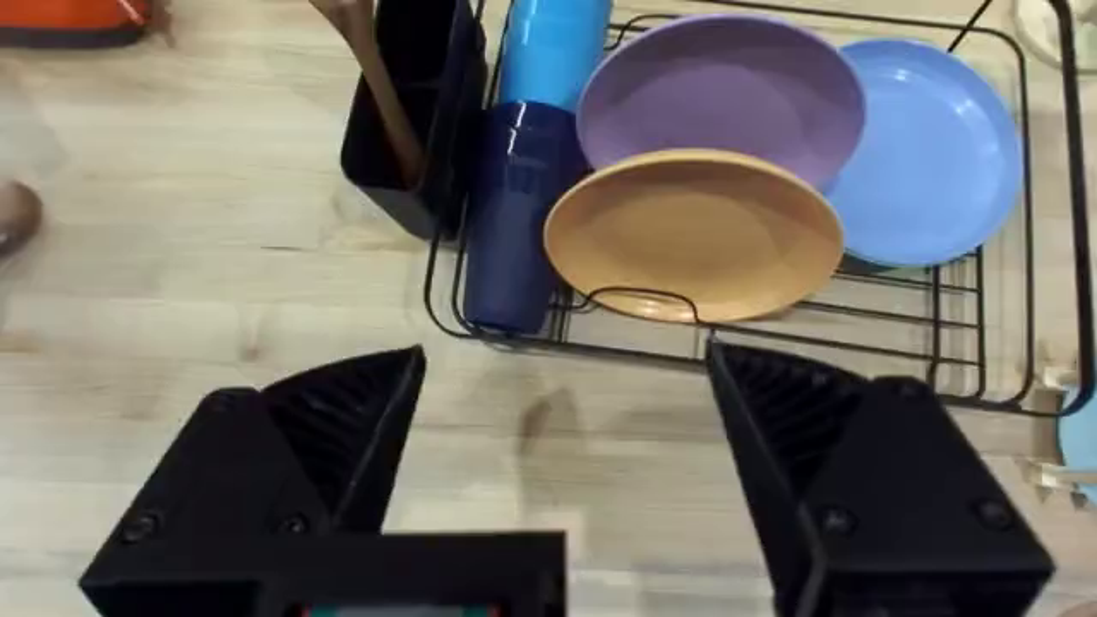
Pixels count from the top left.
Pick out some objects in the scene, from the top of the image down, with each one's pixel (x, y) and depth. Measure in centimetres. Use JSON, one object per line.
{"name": "light blue cup", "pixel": [552, 48], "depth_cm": 42.4}
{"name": "black utensil holder", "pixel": [432, 50], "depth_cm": 45.0}
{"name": "purple plate", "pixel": [770, 89], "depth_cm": 38.7}
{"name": "dark blue cup", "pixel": [530, 153], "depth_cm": 40.4}
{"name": "blue plate", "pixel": [935, 170], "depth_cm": 46.7}
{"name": "wooden spoon", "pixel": [21, 209], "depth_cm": 49.6}
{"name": "orange oval plate", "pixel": [674, 235], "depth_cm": 39.6}
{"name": "black wire dish rack", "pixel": [950, 326], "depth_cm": 46.3}

